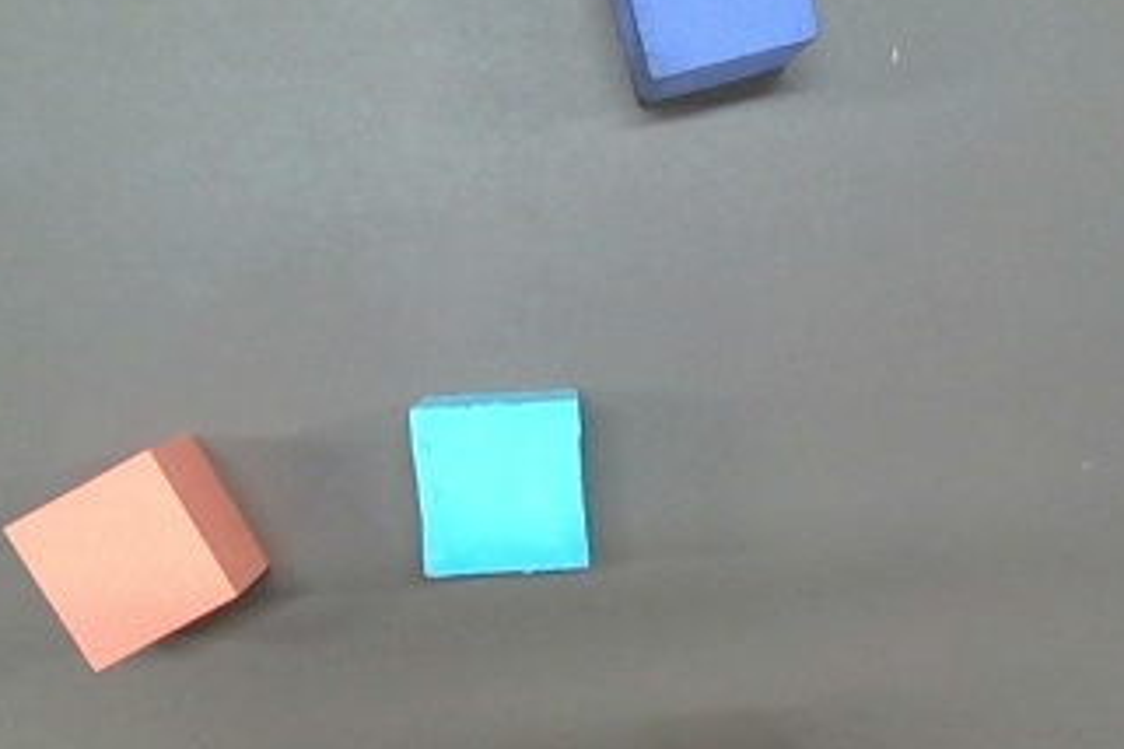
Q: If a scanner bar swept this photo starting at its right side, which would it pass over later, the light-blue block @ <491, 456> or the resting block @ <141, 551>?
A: the resting block
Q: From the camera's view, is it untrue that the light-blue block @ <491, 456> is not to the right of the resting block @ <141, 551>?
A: yes
